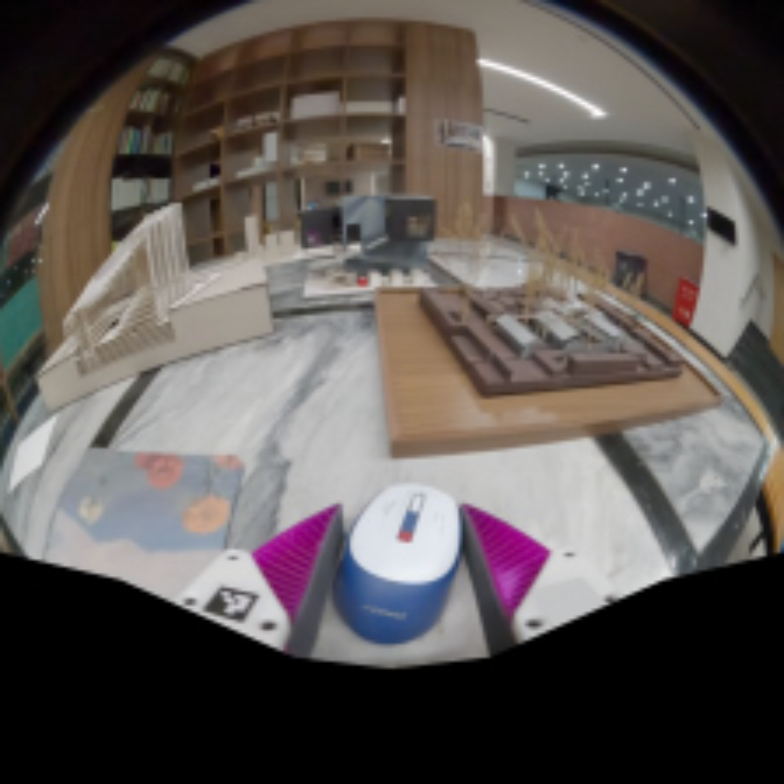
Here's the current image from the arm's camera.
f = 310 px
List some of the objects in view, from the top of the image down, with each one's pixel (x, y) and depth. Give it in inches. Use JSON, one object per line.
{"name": "computer monitor", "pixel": [407, 218], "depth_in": 21.4}
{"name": "computer monitor", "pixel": [320, 229], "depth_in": 25.0}
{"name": "brown architectural model", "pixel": [530, 337], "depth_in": 13.7}
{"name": "wooden board", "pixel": [432, 407], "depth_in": 11.6}

